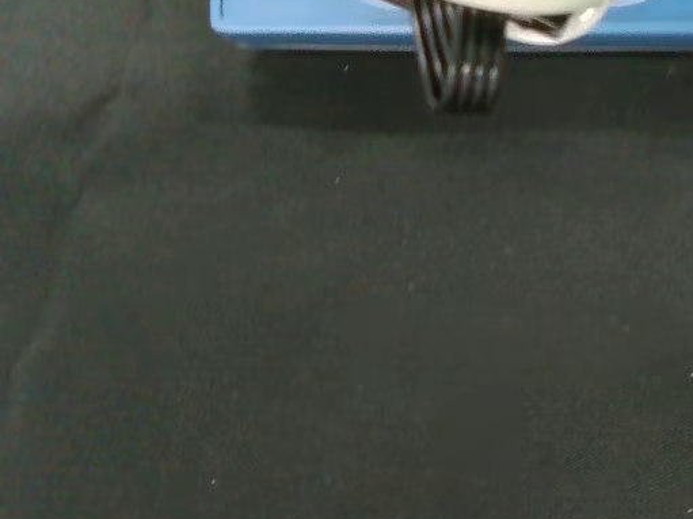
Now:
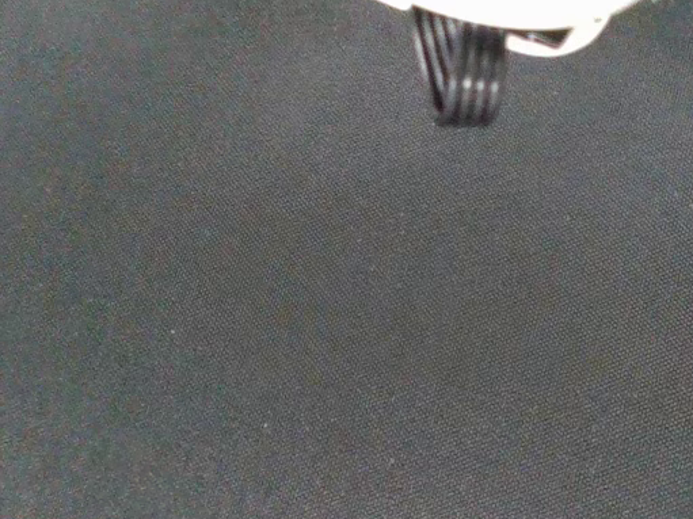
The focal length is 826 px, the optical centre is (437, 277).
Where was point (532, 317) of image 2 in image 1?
[506, 442]
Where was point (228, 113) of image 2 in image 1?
[243, 301]
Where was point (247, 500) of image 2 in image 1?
out of view
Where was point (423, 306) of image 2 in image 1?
[414, 443]
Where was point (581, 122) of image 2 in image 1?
[528, 275]
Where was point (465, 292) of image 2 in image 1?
[448, 426]
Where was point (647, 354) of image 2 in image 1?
[607, 463]
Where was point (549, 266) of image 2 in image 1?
[516, 396]
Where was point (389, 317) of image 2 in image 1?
[386, 456]
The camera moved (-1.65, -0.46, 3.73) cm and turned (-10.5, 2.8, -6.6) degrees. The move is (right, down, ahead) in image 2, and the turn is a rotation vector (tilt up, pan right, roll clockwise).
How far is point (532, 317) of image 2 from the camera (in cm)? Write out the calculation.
Match in image 1: (506, 442)
Lens distortion: small
With the camera's turn undone = (506, 442) rotated by (10.5, -2.8, 6.6) degrees = (454, 293)
Disparity in x = 454 - 532 = -78 px
Pixels from centre = 454 - 437 = 17 px
Depth = (focal length * move right - pixels from centre * move ahead) / disparity = (826 * (-1.65) - 17 * 3.73) / (-78) = (-1362.9 - 63.41) / (-78) = -1426.31 / (-78) = 18.3 cm
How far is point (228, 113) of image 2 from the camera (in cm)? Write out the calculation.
Match in image 1: (243, 301)
Lens distortion: small
With the camera's turn undone = (243, 301) rotated by (10.5, -2.8, 6.6) degrees = (204, 123)
Disparity in x = 204 - 228 = -24 px
Pixels from centre = 204 - 437 = -233 px
Depth = (focal length * move right - pixels from centre * move ahead) / disparity = (826 * (-1.65) - (-233) * 3.73) / (-24) = (-1362.9 - (-869.09)) / (-24) = -493.81 / (-24) = 20.6 cm
